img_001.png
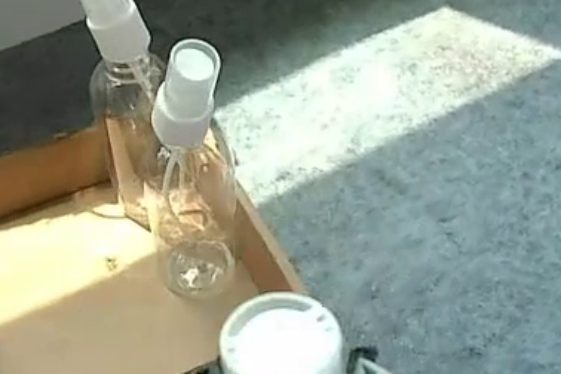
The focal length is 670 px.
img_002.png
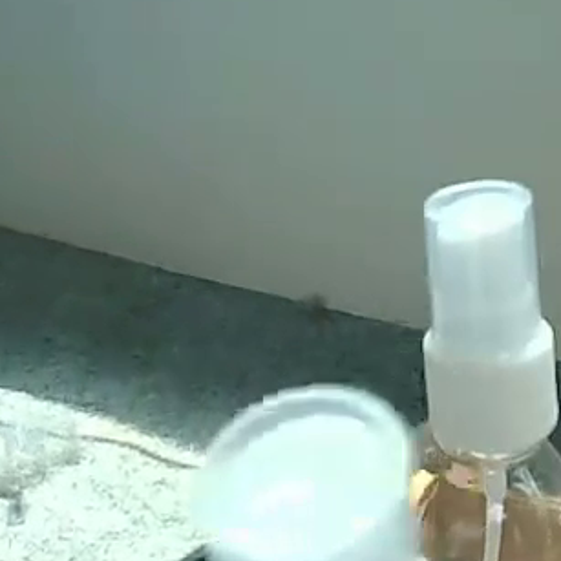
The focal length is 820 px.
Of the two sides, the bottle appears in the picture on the right.
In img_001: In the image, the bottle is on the left.
